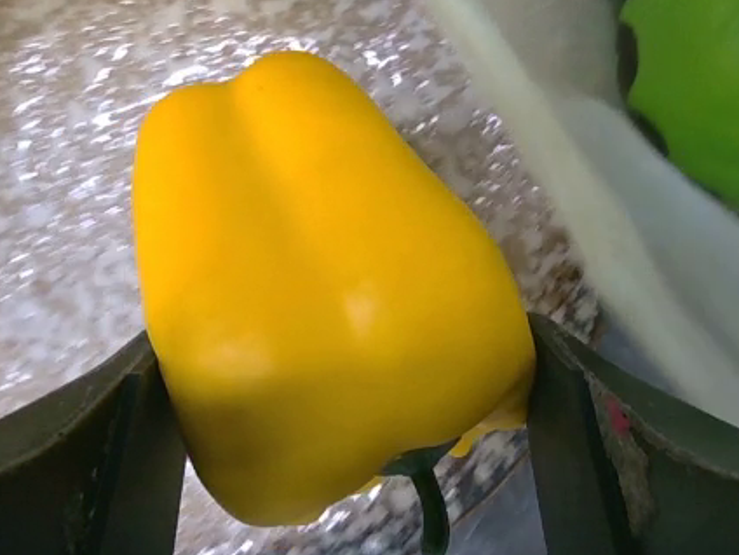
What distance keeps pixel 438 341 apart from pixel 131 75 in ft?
0.466

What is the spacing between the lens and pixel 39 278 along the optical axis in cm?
21.4

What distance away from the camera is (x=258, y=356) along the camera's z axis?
0.361 ft

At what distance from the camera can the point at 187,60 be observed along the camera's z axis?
200 mm

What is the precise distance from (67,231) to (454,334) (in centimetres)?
14.8

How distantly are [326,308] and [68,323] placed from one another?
0.135 meters

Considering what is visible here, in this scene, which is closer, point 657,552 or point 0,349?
point 657,552

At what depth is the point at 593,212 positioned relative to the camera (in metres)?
0.181

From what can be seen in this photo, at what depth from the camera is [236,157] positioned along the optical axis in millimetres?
124

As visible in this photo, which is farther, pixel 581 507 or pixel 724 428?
pixel 581 507

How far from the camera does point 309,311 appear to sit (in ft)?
0.368

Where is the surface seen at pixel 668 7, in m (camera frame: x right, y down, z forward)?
(0.065, -0.059, 0.145)

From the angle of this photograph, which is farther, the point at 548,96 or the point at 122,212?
the point at 122,212

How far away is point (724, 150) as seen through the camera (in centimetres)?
15.1

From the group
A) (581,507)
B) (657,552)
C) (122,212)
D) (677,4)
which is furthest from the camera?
(122,212)

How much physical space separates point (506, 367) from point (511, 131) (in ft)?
0.293

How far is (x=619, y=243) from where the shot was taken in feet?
0.599

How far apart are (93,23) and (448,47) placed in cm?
10.8

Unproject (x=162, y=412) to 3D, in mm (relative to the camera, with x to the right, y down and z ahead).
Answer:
(-36, 23, 119)

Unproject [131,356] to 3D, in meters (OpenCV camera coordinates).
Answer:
(-0.042, 0.014, 0.120)

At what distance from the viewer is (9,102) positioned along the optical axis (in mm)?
209

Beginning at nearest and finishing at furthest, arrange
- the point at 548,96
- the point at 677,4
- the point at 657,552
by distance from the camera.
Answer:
the point at 657,552, the point at 677,4, the point at 548,96

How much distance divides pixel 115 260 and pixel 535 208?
0.127 meters
